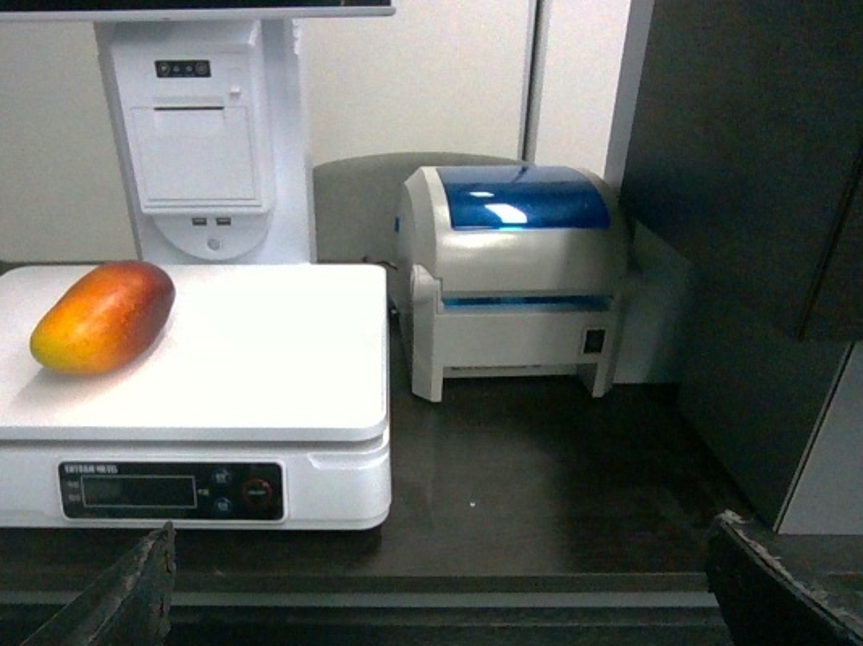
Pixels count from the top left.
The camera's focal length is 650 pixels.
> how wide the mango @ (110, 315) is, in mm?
Best guess: 59 millimetres.
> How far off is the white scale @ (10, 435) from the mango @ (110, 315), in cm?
It's about 9.1 centimetres.
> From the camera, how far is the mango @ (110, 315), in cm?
Around 40.3 centimetres.
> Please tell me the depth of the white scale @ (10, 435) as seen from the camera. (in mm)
It's 373 millimetres away.
